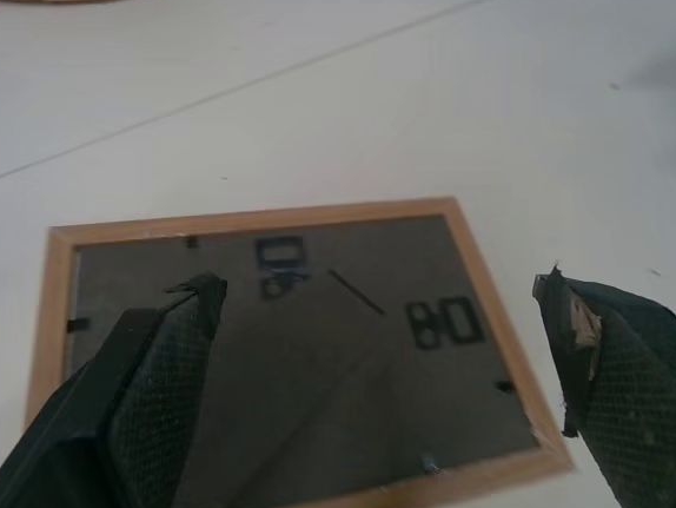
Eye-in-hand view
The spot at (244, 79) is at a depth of 26.3 centimetres.
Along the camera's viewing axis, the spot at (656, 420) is 6.5 centimetres out.
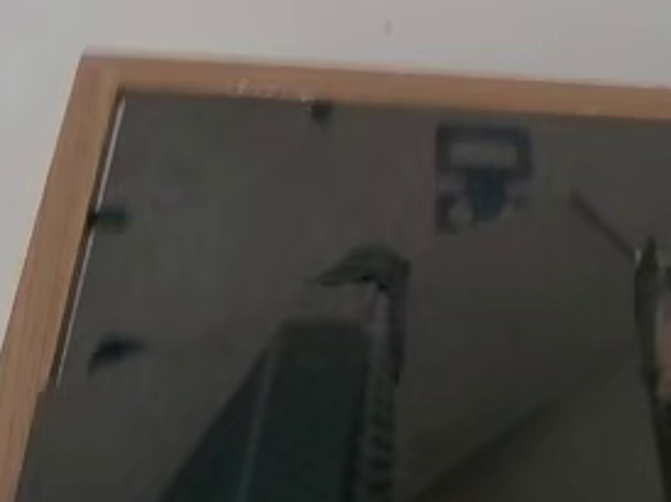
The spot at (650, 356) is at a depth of 9.0 centimetres.
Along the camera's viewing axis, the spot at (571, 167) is 18.8 centimetres out.
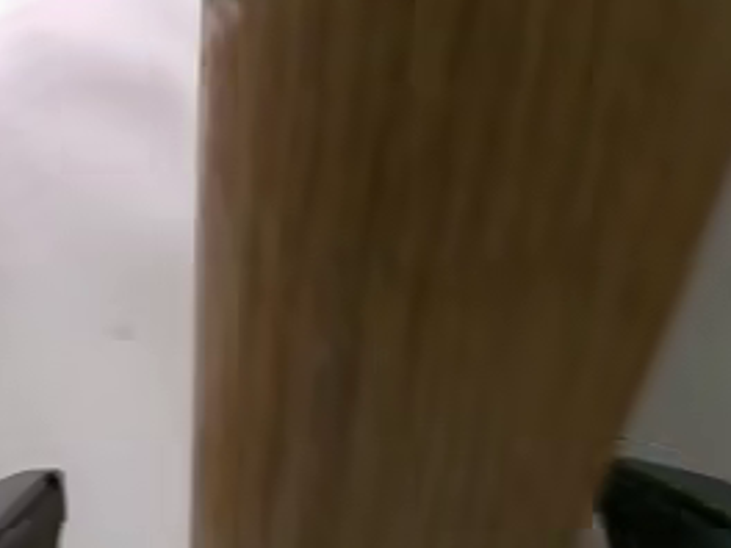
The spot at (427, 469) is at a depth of 7.7 centimetres.
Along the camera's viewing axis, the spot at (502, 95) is 6.4 centimetres out.
